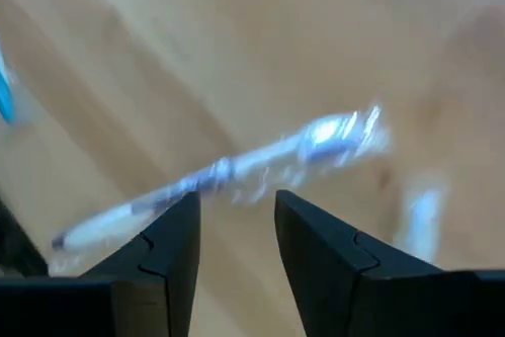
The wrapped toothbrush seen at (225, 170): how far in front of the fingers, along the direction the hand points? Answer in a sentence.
Measured along the approach axis, the fingertips are short of the wrapped toothbrush seen at (225, 170) by 74 millimetres.

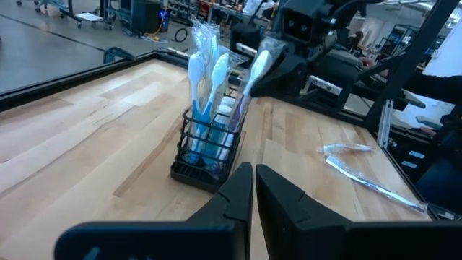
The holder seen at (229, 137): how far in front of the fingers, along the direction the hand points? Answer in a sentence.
Measured along the approach axis, the fingertips are short of the holder seen at (229, 137) by 177 millimetres.

